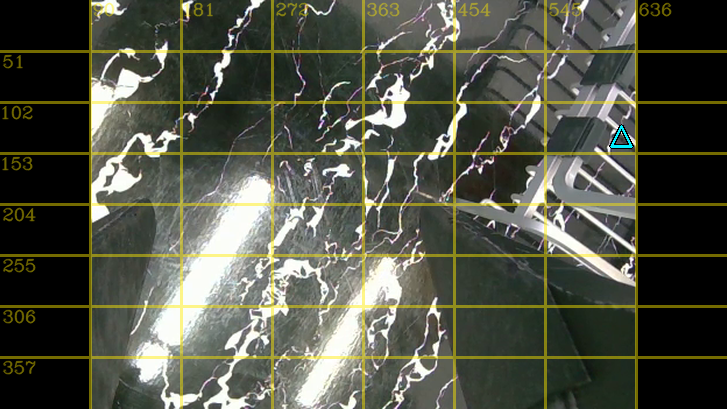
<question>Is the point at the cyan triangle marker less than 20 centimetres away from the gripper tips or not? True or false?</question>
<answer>false</answer>
